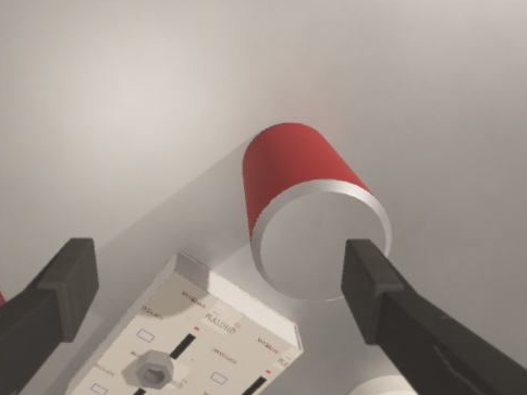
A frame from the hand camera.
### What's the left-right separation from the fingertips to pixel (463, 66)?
16.2 cm right

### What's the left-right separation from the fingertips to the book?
1.4 cm left

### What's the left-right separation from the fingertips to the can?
3.8 cm right

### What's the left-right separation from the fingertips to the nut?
5.2 cm left

